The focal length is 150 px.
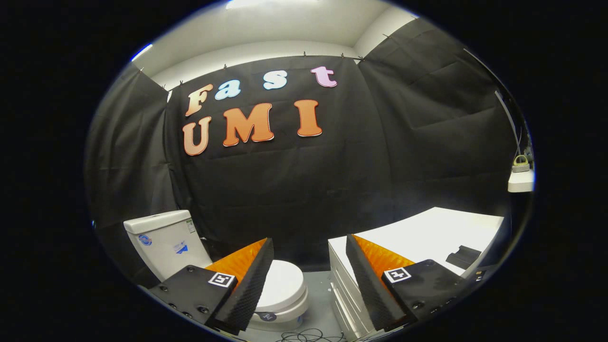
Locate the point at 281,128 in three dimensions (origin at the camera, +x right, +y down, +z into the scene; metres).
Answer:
(-0.204, -0.391, 1.105)

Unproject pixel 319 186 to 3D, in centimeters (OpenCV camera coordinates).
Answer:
(8.3, 11.1, 113.7)

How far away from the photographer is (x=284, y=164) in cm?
112.3

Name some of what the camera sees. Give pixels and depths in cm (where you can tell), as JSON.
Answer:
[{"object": "white bench", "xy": [427, 232]}, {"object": "small white shelf", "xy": [520, 181]}, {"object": "black cloth wall", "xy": [294, 190], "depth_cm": 113.5}]

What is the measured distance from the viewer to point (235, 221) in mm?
1168

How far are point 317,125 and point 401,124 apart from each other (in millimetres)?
653

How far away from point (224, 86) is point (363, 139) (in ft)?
4.593

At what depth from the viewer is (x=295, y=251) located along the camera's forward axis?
3.877 ft

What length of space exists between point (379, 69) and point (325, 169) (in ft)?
3.792

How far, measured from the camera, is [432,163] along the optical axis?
2.529ft

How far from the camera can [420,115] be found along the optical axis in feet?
2.536

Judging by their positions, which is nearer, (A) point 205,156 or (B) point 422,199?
(B) point 422,199

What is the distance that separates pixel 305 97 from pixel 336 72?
1.461 feet

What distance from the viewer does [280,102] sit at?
1089mm

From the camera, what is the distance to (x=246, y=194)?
3.734 feet

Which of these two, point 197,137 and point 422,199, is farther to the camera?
point 197,137

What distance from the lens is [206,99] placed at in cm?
106.9
